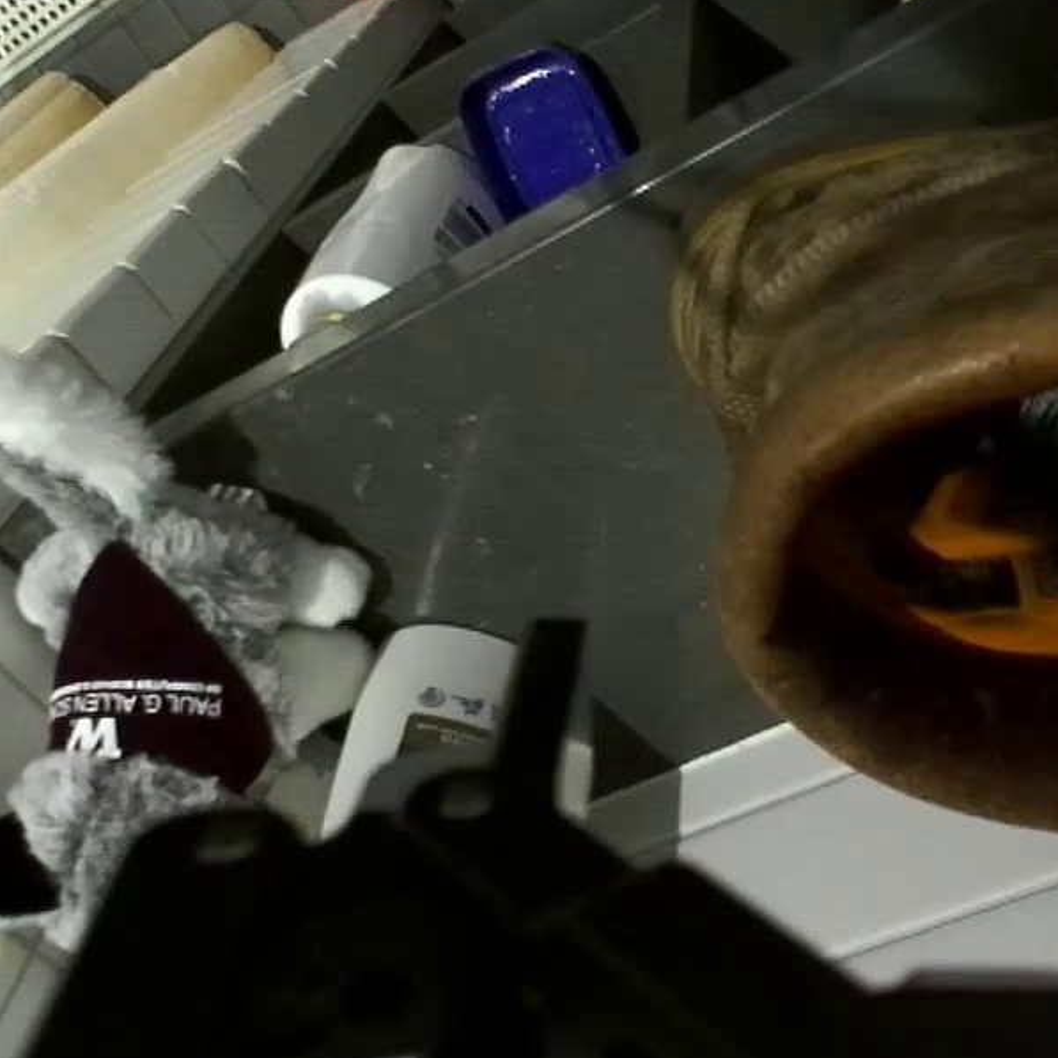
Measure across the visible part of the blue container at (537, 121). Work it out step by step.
Real size ≈ 6.9 cm
Edge pixels: (475, 157), (599, 95)
Apparent size = sqrt((599 - 475)^2 + (157 - 95)^2) = 139 px
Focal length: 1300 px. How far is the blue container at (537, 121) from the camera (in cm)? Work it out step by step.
Distance = focal length * real size / apparent size = 1300 * 6.9 / 139 = 64.5 cm
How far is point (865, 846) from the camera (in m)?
0.423
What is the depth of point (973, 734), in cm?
26.8
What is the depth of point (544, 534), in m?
0.444
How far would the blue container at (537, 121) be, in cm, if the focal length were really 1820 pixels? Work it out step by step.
Distance = focal length * real size / apparent size = 1820 * 6.9 / 139 = 90.3 cm
